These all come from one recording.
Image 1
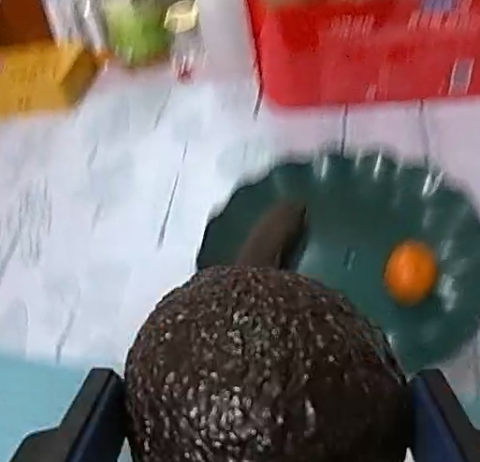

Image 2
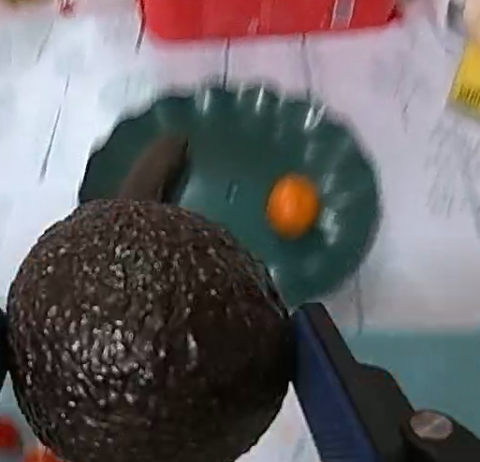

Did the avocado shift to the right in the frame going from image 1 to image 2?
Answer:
no
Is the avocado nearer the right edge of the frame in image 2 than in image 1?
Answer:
no
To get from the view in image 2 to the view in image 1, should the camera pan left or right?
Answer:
left
